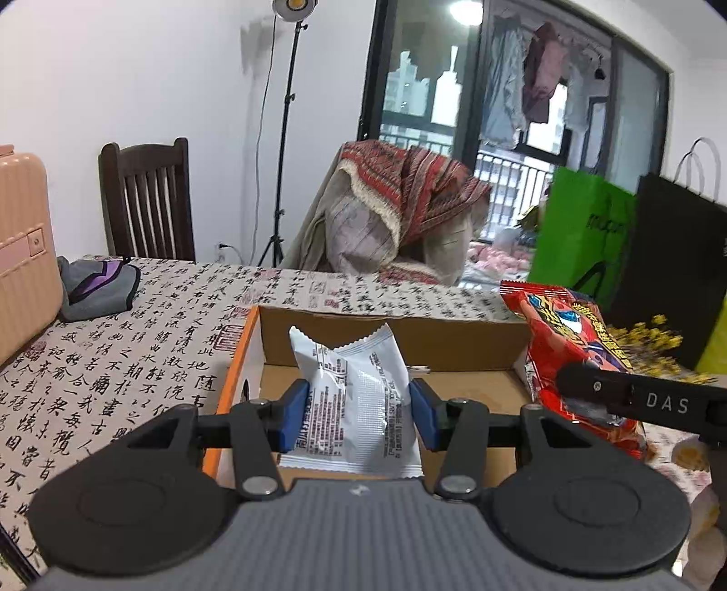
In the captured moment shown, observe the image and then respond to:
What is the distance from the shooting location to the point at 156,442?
76 mm

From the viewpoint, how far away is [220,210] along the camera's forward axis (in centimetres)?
142.4

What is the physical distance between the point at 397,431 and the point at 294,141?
63.60 inches

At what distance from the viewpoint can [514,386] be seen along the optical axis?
0.363 meters

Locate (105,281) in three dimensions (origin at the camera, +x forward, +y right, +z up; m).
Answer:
(0.420, -0.398, 0.033)

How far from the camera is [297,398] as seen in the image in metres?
0.118

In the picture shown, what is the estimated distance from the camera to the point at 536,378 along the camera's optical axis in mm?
194

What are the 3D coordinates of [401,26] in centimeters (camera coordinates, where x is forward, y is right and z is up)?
(146.1, 23.3, 158.3)

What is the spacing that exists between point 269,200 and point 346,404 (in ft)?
5.344

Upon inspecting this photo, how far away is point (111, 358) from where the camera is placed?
30.2 cm

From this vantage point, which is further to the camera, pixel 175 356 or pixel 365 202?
pixel 365 202

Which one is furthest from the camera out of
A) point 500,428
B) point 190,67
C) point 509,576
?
point 190,67

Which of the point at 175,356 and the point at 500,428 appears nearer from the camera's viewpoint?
the point at 500,428

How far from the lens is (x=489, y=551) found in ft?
0.132

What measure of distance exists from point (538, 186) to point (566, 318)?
12.599ft

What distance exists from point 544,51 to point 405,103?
4.539 ft

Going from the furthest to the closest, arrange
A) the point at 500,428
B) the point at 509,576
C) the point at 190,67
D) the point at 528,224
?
1. the point at 528,224
2. the point at 190,67
3. the point at 500,428
4. the point at 509,576

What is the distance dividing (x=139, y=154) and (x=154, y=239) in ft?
0.820

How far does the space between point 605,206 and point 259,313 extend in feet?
1.701

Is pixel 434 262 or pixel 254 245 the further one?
pixel 254 245

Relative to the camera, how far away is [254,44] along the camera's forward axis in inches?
48.27

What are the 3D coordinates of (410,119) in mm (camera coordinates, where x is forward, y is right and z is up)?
(1823, 303, 1102)

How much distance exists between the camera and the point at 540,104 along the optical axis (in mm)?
2447
